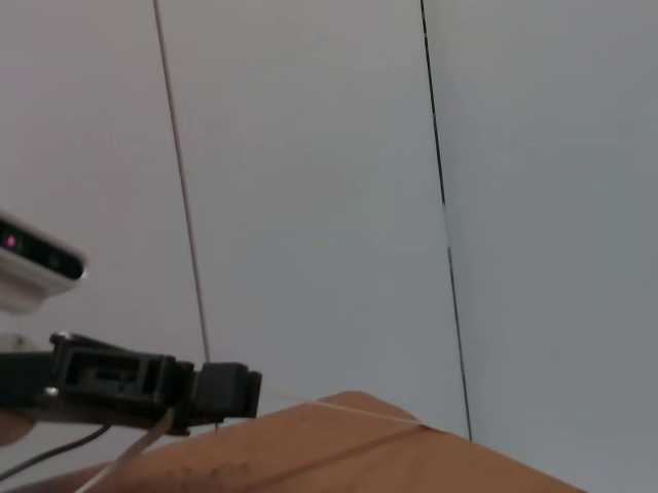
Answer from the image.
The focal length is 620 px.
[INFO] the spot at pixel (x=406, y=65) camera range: 81.9 centimeters.
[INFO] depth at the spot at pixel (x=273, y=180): 72.4 centimeters.
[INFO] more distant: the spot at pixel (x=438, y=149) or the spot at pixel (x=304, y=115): The spot at pixel (x=438, y=149).
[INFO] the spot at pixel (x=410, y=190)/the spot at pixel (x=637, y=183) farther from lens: The spot at pixel (x=410, y=190).
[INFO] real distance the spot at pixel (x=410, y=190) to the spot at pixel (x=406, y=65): 16.3 centimeters.
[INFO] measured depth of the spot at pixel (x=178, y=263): 67.1 centimeters.
